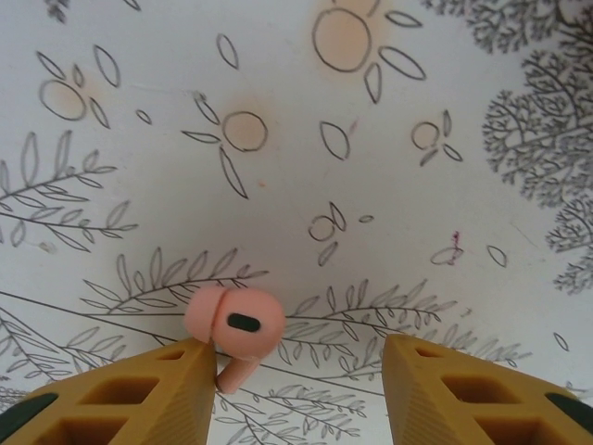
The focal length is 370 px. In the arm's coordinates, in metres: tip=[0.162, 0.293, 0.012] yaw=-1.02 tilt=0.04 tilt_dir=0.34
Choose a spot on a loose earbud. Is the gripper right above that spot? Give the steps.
Loose earbud: at (236, 323)
Spot straight below the gripper: (299, 349)
Error right in the picture ~ -0.014 m
Error up in the picture ~ 0.017 m
Picture right, in the arm's axes = (cos(yaw), sin(yaw)) = (cos(-1.02), sin(-1.02)) = (0.523, -0.852)
Picture up, in the arm's axes = (-sin(yaw), cos(yaw)) = (0.852, 0.523)
Move = error right * picture right + error up * picture up = -0.014 * (0.523, -0.852) + 0.017 * (0.852, 0.523) = (0.007, 0.021) m
New position = tip + move = (0.162, 0.293) + (0.007, 0.021) = (0.169, 0.314) m
Distance to move = sqrt(0.007**2 + 0.021**2) = 0.022 m
Lined up (within 0.02 m)? 0.022 >= 0.02, so no
